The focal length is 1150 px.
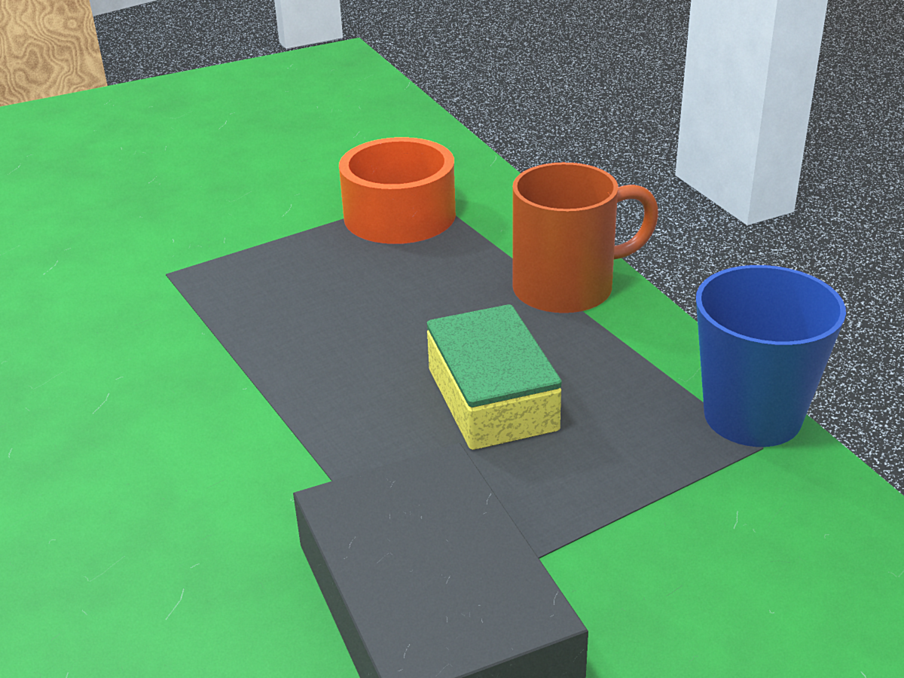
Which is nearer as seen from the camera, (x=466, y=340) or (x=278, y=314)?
(x=466, y=340)

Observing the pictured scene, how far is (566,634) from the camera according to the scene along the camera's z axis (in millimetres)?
526

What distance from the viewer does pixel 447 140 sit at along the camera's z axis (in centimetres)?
105.6

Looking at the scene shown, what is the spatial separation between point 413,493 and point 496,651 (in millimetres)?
113

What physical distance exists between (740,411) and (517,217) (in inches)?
8.47

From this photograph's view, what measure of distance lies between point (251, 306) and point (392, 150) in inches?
7.83

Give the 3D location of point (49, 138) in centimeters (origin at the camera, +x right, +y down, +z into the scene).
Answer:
(-37.8, -18.8, 108.4)

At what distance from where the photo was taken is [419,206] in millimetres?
888

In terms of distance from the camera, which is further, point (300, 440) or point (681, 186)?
point (681, 186)

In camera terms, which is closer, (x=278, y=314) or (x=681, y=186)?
(x=278, y=314)

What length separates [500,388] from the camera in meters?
0.681

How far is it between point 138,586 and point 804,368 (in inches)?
15.14

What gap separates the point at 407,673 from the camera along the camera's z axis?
1.676 feet

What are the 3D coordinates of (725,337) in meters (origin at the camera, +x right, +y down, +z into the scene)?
(0.153, -0.001, 0.648)

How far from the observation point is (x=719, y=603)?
1.946 ft

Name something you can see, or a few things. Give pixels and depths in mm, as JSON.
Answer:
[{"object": "cup", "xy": [761, 372], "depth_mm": 650}, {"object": "mug", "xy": [570, 239], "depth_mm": 782}]

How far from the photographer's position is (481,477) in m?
0.616

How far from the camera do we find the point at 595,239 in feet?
2.584
